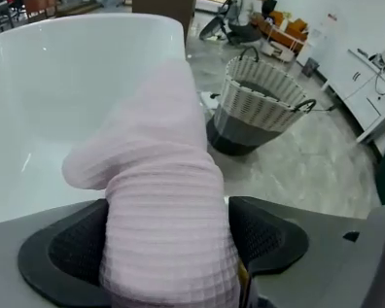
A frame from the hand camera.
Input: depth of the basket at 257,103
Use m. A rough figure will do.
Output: 0.48 meters
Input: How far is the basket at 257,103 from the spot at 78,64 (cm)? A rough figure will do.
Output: 60 centimeters
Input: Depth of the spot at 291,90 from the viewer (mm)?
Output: 661 millimeters
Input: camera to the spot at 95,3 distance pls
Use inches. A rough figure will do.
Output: 89 inches
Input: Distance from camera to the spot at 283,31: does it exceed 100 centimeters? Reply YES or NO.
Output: YES
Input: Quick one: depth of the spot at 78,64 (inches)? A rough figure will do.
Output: 12 inches
